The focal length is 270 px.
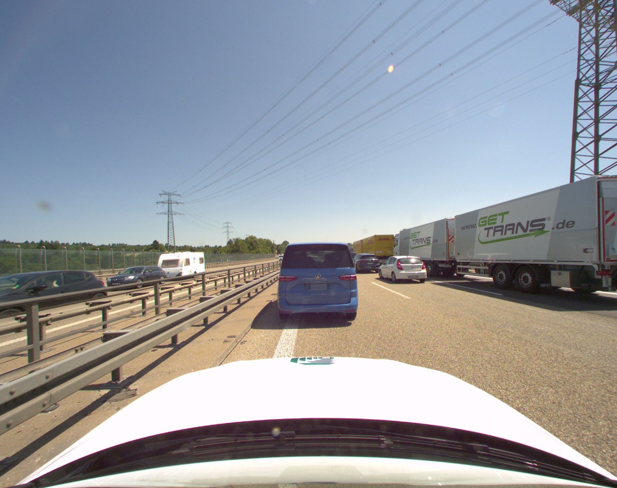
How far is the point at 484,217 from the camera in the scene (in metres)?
12.5

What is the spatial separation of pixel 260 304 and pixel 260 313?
137 cm

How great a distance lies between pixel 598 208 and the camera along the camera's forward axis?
7532 mm

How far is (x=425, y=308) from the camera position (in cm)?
740

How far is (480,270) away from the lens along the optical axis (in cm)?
1448

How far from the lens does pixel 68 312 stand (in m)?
4.76

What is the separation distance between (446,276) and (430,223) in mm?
3620

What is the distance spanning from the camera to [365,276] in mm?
19097

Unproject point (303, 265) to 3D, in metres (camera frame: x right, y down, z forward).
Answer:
(-0.10, 0.48, 5.97)

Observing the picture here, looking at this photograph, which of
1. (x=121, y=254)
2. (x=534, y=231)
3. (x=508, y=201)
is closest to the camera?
(x=534, y=231)

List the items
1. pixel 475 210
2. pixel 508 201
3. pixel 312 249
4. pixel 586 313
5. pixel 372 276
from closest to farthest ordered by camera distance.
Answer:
pixel 312 249
pixel 586 313
pixel 508 201
pixel 475 210
pixel 372 276

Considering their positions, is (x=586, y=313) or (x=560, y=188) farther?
(x=560, y=188)

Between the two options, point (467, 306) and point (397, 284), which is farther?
point (397, 284)

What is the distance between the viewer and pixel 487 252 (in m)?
12.2

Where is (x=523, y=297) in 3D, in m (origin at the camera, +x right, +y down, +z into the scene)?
(7.41, 1.82, 9.13)

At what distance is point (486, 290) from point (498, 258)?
67.0 inches

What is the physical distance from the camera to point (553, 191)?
8959 millimetres

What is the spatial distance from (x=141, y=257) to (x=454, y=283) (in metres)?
39.3

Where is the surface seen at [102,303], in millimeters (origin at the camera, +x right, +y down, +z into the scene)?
(-4590, 1319, 5921)

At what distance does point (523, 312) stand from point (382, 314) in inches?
142

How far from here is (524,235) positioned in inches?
397

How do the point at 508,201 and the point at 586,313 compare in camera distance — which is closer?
the point at 586,313

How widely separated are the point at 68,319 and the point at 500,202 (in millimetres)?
14431
